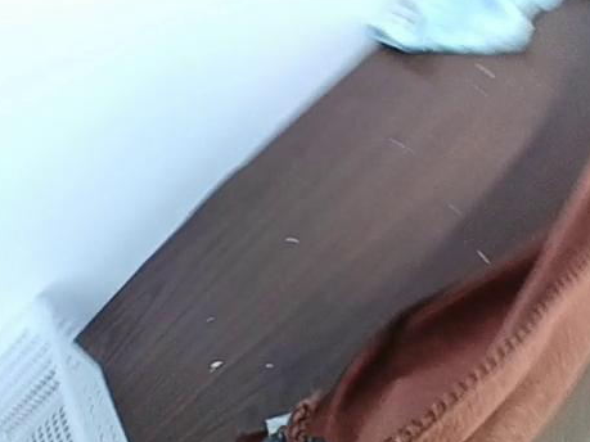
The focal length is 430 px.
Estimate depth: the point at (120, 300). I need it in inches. 18.7 inches.
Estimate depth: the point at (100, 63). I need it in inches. 14.0 inches.
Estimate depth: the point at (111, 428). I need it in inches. 13.8 inches.
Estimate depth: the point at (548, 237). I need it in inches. 12.1 inches.
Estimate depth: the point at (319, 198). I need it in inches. 16.9 inches.
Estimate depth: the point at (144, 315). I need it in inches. 17.5 inches.
